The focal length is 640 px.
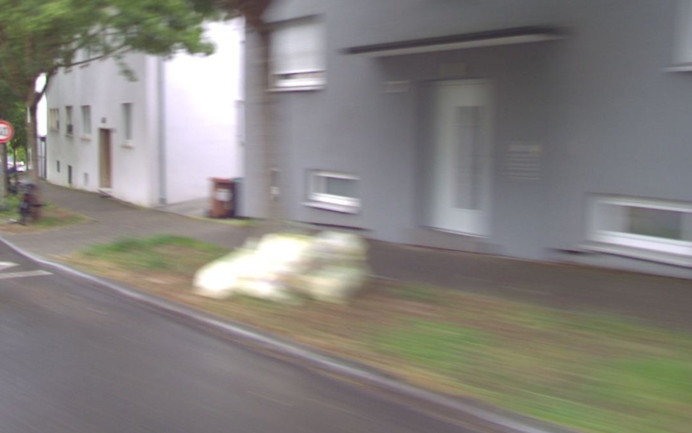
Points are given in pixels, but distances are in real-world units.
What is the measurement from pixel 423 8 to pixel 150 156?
10.2 meters

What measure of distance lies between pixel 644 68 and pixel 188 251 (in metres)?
6.10

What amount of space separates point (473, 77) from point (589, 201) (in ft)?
7.11

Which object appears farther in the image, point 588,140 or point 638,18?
point 588,140

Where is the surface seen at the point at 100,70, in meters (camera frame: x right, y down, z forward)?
(-8.56, -4.95, 21.26)

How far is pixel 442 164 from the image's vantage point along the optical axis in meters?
9.29

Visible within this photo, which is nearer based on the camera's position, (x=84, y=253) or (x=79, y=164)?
(x=84, y=253)

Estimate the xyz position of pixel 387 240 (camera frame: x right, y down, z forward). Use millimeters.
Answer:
(581, 334, 9895)

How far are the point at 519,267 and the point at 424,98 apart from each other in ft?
8.84

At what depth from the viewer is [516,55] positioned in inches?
318

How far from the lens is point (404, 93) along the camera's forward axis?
935 centimetres

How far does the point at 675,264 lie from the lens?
23.7 ft

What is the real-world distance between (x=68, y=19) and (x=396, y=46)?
270 inches

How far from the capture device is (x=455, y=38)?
808 cm

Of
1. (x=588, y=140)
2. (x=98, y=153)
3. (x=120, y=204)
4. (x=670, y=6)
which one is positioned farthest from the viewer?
(x=98, y=153)

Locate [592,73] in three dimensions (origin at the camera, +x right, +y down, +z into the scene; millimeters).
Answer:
(2672, -1556, 7590)

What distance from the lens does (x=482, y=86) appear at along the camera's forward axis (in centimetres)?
874

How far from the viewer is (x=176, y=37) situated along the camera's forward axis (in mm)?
14413

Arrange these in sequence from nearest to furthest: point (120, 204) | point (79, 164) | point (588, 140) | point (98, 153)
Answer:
point (588, 140)
point (120, 204)
point (98, 153)
point (79, 164)

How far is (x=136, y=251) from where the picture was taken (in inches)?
359

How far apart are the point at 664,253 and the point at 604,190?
84cm

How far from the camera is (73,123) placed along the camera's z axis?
2720cm

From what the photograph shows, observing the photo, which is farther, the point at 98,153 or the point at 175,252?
the point at 98,153
